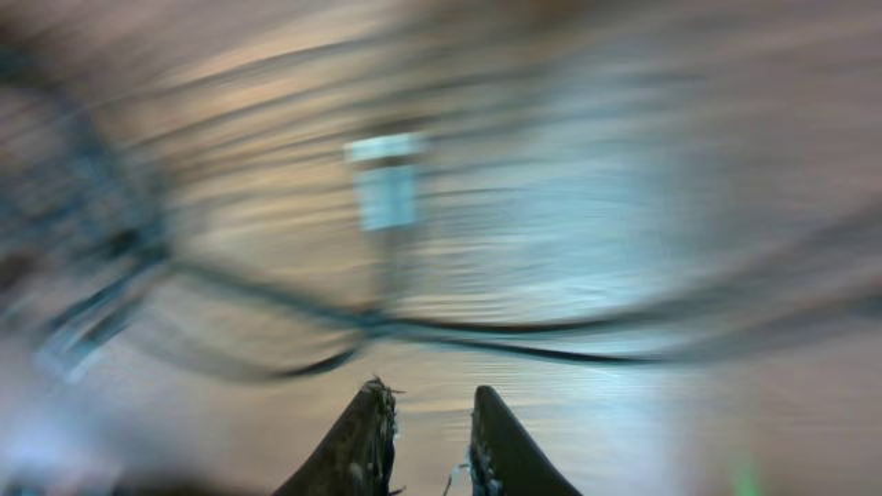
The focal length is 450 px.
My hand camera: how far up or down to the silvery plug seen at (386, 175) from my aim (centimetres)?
Estimate: 3.9 cm up.
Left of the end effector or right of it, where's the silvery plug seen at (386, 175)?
The answer is left.
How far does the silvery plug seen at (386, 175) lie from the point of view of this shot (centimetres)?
About 11.9 cm.
